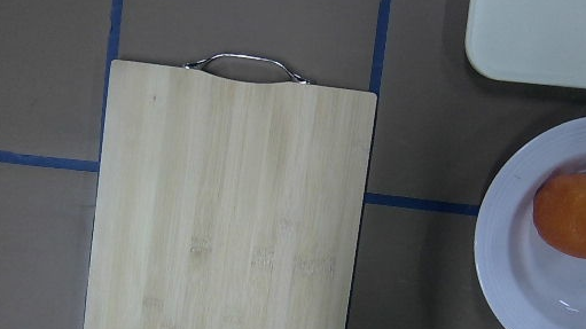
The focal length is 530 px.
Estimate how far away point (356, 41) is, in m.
0.47
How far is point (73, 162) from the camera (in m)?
0.49
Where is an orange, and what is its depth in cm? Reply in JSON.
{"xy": [581, 211], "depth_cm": 43.2}
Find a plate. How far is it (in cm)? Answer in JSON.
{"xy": [577, 312], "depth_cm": 48.6}
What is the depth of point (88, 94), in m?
0.49
